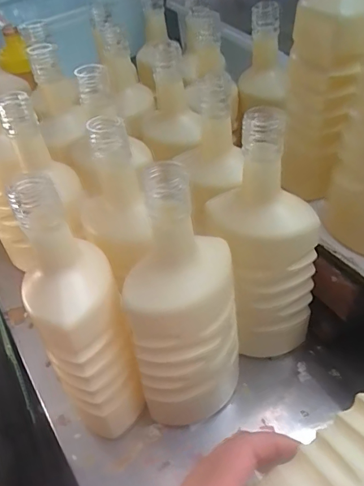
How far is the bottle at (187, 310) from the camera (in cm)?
32.4
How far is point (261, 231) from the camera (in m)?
0.343
